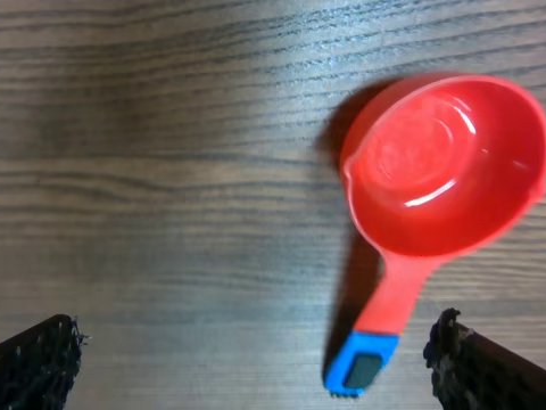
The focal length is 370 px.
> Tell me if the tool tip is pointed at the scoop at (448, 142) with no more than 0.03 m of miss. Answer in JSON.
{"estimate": false}
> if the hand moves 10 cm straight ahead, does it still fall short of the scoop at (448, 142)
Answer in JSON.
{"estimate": false}
